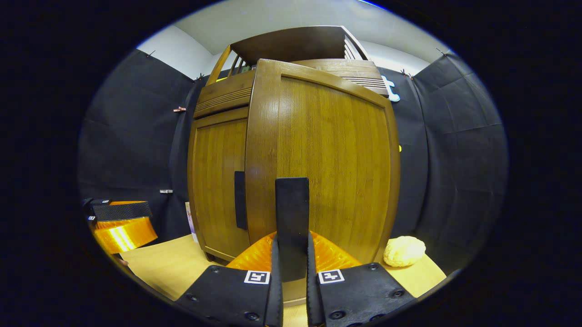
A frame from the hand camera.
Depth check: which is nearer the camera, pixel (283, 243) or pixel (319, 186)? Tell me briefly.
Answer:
Pixel (283, 243), it seems.
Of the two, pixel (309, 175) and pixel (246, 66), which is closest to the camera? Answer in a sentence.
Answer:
It looks like pixel (309, 175) is nearer.
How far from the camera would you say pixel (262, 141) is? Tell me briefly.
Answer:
153 mm.
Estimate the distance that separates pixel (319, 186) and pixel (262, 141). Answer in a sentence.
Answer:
It comes to 91 mm.
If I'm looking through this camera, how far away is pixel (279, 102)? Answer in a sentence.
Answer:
The depth is 158 mm.
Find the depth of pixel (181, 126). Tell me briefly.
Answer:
Somewhere near 831 mm.
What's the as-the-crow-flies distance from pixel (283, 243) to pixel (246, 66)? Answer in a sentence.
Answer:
That's roughly 1011 mm.
